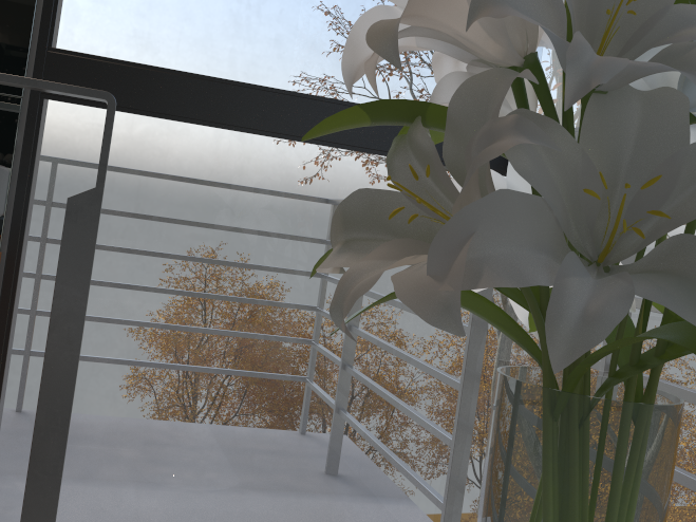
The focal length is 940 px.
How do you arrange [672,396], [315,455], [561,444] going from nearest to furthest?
1. [561,444]
2. [672,396]
3. [315,455]

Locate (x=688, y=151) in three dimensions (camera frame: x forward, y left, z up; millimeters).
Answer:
(584, -215, 69)

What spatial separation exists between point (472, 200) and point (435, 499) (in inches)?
257

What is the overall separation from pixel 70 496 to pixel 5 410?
3.49 ft

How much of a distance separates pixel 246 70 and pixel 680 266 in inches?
151

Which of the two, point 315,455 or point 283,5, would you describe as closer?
point 283,5

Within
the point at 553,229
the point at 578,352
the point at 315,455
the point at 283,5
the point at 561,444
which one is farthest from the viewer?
the point at 315,455

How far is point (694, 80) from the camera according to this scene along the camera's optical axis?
537mm

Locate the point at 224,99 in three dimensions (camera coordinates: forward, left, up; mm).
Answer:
(1773, 234, 306)

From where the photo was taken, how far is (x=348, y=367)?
7461 millimetres

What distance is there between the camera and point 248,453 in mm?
7296

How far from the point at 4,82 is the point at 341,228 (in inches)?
35.3

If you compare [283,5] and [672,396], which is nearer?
[672,396]

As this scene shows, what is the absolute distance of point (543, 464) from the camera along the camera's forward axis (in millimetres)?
660

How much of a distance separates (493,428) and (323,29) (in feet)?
12.7

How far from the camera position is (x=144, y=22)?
4041 millimetres

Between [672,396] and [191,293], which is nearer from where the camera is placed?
[672,396]

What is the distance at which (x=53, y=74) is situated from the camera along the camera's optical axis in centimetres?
170

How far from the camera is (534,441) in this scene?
0.66m

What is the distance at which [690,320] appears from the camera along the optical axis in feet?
1.76

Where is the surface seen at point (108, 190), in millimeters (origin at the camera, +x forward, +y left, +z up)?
(3995, 1016, 299)

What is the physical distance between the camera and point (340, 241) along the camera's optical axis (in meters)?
0.70

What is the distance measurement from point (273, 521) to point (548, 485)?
20.5 ft
